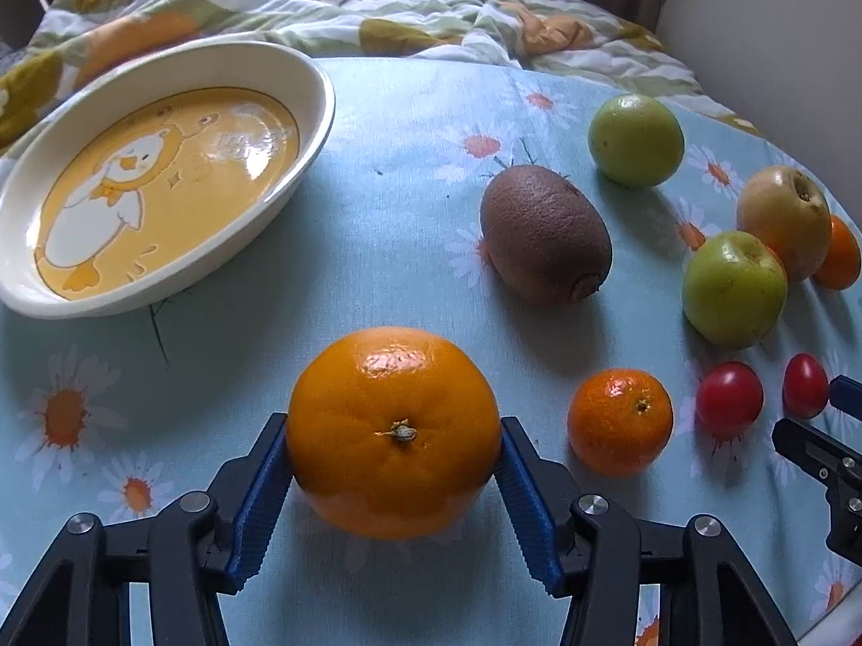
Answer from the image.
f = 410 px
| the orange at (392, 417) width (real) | 5.3 cm. |
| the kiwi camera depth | 13.9 cm. |
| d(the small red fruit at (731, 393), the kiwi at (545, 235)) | 10.0 cm. |
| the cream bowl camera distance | 19.9 cm. |
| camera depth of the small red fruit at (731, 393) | 12.1 cm. |
